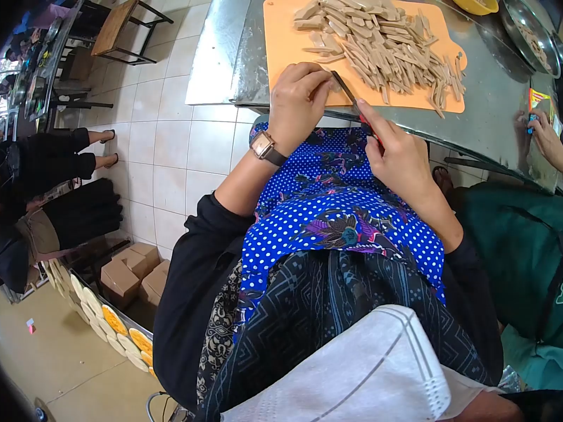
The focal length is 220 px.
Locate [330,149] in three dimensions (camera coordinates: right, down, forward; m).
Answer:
(0.139, -0.177, 0.592)

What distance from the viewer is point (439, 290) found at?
166mm

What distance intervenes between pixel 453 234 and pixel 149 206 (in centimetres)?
166.1

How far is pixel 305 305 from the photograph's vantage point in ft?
0.574

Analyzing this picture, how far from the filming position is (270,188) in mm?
549

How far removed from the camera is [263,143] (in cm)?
27.9

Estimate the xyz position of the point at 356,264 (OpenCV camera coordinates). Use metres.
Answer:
(0.074, 0.053, 0.200)

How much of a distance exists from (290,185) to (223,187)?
24.1 cm

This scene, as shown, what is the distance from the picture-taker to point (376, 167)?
0.257 meters

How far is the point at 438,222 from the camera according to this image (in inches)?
9.30

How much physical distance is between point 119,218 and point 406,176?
6.288 ft

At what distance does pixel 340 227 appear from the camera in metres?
0.199

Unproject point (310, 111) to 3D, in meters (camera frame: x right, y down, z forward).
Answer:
(0.036, -0.128, 0.254)

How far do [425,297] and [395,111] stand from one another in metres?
0.276

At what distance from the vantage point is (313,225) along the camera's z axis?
20.9 cm

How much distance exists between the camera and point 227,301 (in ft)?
0.589

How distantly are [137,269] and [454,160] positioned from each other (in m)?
2.027

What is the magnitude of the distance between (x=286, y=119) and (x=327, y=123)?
41.1cm
